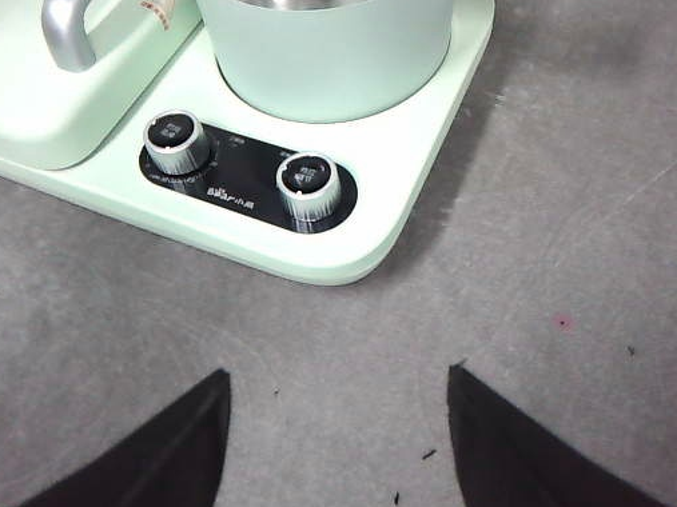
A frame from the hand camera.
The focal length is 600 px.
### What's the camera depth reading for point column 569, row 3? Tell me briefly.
0.47 meters.

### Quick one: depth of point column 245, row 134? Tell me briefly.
Maybe 0.36 meters.

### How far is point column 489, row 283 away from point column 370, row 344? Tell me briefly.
Close to 0.08 meters.

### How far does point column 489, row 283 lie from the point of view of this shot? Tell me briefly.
Roughly 0.36 meters.

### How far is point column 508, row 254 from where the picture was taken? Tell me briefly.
Roughly 0.37 meters from the viewpoint.

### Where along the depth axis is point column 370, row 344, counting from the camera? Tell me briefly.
Maybe 0.34 meters.

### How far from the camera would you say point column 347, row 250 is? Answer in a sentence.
It's roughly 0.31 meters from the lens.

